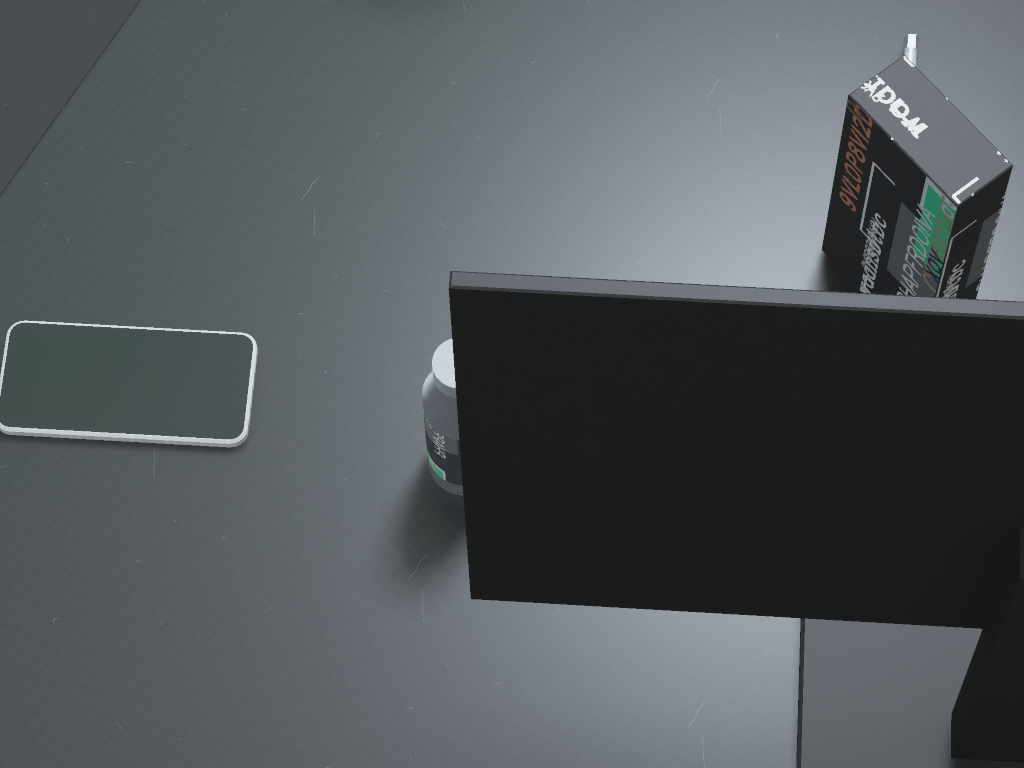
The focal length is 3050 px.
* **the box at pixel (913,190) distance to camera:** 163 centimetres.
* **Euclidean the box at pixel (913,190)–the phone at pixel (127,383):** 46 centimetres.
* **depth to the phone at pixel (127,383):** 175 centimetres.
* **depth to point (232,347):** 175 centimetres.
* **distance from point (752,689) to point (866,624):** 7 centimetres.
* **lens-to-point (704,593) distance:** 152 centimetres.
* **depth reading for point (752,689):** 167 centimetres.
